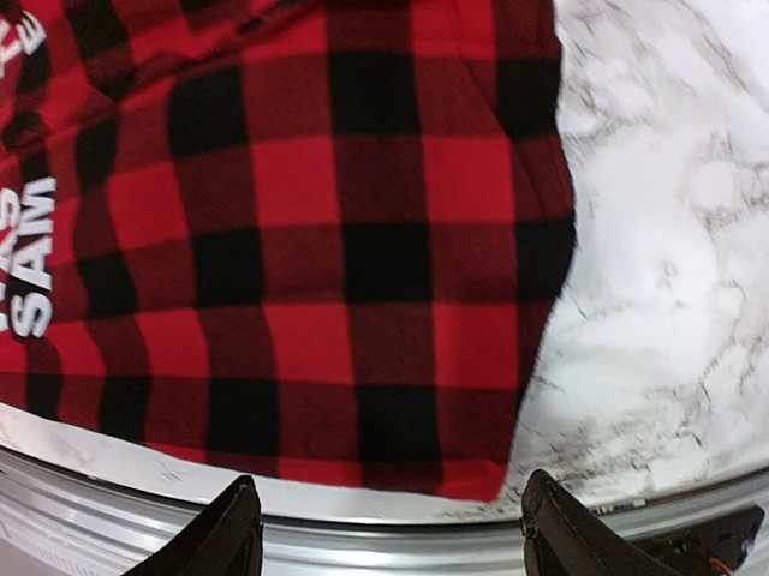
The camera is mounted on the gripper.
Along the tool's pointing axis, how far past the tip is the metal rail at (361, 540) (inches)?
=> Approx. 2.9 inches.
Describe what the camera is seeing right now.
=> A red and black checked cloth with white lettering lies on a white marbled surface with a silver metal edge, and two black ribbed gripper fingers show at the bottom.
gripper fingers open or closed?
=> Open
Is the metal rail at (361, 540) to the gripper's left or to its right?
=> Left.
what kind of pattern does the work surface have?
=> Grey marble-like veining on white
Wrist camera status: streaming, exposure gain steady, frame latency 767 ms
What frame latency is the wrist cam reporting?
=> 767 ms
